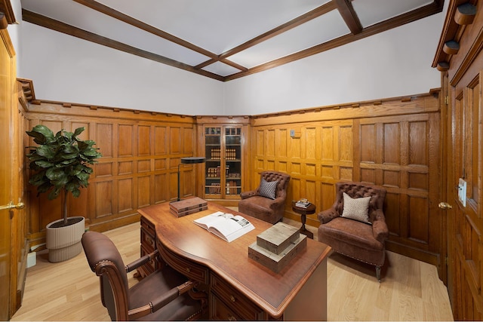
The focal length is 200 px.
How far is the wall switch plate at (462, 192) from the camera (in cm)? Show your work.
Edge pixels: (462, 178), (462, 206)
True size: about 18.7 cm
Apparent size = 206 - 178 = 28 px
Depth = focal length * true size / apparent size = 200 * 18.7 / 28 = 133.6 cm
